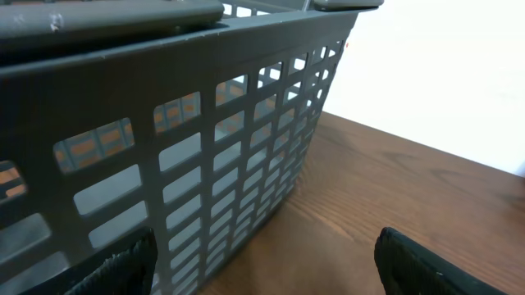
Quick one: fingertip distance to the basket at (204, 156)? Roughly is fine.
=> 3 inches
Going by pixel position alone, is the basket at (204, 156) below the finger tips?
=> no
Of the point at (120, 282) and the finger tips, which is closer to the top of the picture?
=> the finger tips
